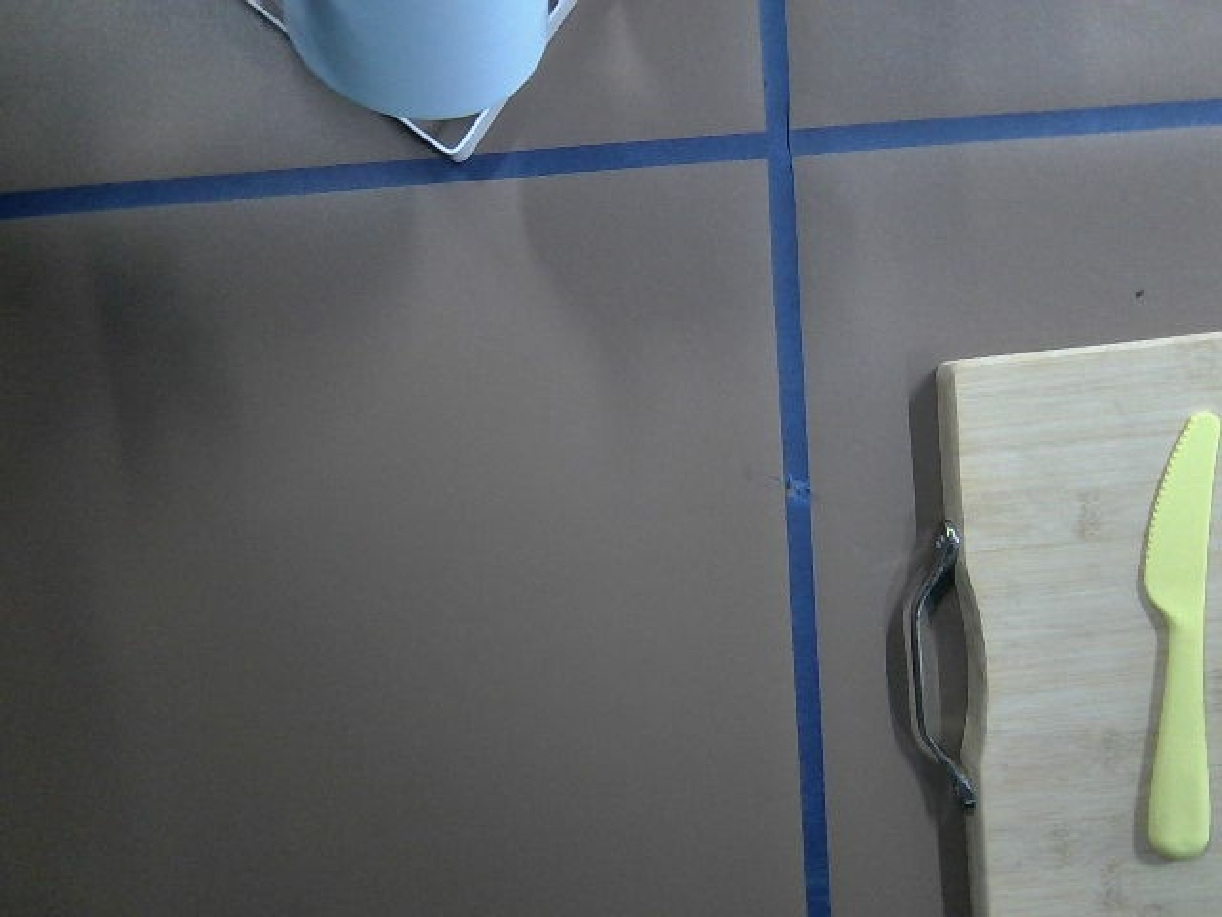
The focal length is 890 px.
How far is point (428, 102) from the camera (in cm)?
24.4
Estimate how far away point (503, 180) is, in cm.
34.2
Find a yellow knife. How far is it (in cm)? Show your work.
Position in the image: (1184, 652)
Edge pixels: (1172, 856), (1182, 425)
Apparent span = √((1182 − 1172)² + (856 − 425)²) = 431 px
Physical span ≈ 16.8 cm
Depth = focal length × physical span / apparent span = 890 × 16.8 / 431 = 34.7 cm
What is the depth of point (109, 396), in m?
0.349
